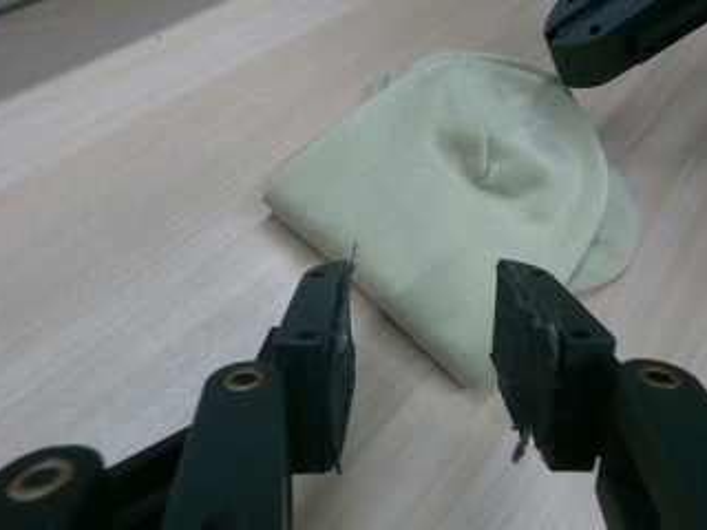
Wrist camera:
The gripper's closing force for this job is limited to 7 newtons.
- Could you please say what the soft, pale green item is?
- A folded cloth
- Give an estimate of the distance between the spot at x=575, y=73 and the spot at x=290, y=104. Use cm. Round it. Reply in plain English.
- roughly 9 centimeters
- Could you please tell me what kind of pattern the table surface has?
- Light wood grain
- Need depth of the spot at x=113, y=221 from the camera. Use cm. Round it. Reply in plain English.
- Looks like 14 centimeters.
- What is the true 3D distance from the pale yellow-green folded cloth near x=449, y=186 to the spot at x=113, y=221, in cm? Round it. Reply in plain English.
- Best guess: 10 centimeters.
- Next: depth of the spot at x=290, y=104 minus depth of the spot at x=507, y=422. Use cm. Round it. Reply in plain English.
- Close to 4 centimeters.
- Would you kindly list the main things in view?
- Folded cloth, black gripper parts, wooden surface
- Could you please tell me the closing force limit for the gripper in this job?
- The gripper's closing force is limited to 7 newtons.
